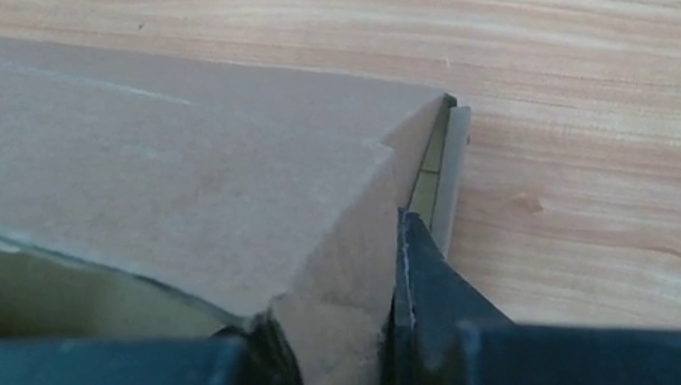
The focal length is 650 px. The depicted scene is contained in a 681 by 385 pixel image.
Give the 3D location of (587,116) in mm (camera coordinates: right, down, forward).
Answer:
(84, -26, 214)

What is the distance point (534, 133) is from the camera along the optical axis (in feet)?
0.71

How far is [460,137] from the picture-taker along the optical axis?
0.709ft

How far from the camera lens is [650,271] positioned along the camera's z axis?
199 mm

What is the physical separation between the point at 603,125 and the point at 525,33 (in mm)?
43

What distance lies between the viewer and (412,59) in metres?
0.23

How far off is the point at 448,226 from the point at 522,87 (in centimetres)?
5.6

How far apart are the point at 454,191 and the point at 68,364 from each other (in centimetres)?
18.4

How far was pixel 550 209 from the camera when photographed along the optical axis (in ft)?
0.69

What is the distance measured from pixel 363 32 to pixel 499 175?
74mm

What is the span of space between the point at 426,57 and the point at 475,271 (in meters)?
0.08

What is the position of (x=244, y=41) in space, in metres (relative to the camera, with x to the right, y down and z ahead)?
(-0.036, -0.058, 0.246)

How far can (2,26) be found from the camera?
0.886ft

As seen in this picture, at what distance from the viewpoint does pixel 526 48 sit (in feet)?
0.73

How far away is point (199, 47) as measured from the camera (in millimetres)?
250

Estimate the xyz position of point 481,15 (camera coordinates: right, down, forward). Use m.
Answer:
(0.052, -0.065, 0.229)

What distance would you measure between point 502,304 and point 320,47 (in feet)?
0.37

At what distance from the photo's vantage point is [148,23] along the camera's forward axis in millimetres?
256
